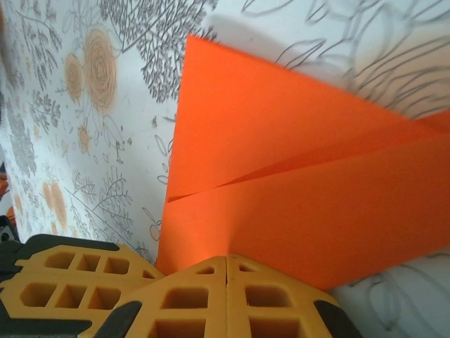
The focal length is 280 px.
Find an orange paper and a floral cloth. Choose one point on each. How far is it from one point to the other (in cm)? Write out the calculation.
Orange paper: at (297, 176), depth ≈ 6.6 cm
Floral cloth: at (91, 77), depth ≈ 15.2 cm
Difference in the image plane ≈ 10.5 cm
Depth difference = 15.2 − 6.6 = 8.6 cm
Total distance = √(difference in the image plane² + depth difference²) = √(10.5² + 8.6²) = 13.6 cm
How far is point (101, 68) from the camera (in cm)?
14.1
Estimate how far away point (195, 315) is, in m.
0.059
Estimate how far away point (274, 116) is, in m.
0.068
